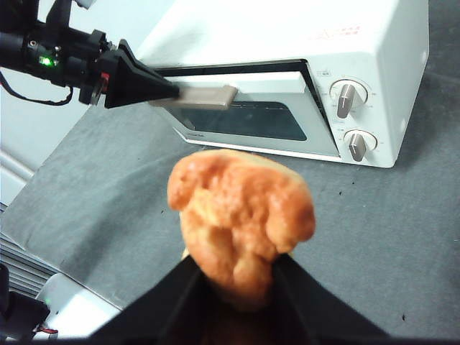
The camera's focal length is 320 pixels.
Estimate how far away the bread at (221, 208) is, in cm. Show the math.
Real size ≈ 4.1 cm
Opposite edges: (171, 173), (284, 253)
Size in pixels = √((284 - 171)² + (253 - 173)²) = 138 px
Distance = focal length × real size / size in pixels = 320 × 4.1 / 138 = 9.5 cm
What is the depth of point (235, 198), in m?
0.089
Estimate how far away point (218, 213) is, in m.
0.090
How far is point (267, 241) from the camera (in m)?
0.091
